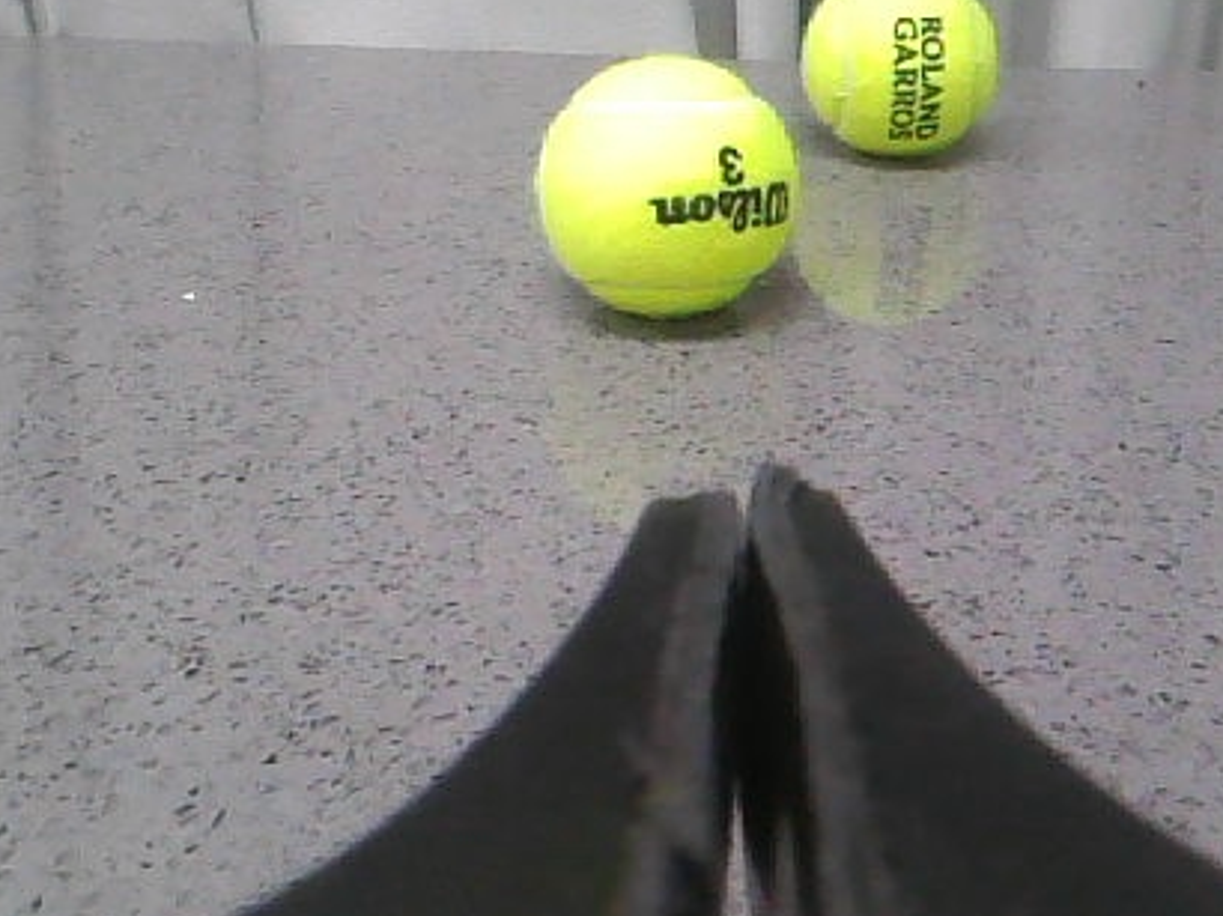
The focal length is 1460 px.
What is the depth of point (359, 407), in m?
0.34
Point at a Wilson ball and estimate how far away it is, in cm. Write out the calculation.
Pixel: (666, 186)
Edges: (535, 186), (800, 186)
Size in the image = 800 - 535 = 265 px
Actual size ≈ 6.7 cm
Depth = focal length × actual size / size in the image = 1460 × 6.7 / 265 = 36.9 cm
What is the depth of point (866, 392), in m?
0.35
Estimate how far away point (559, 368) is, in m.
0.35
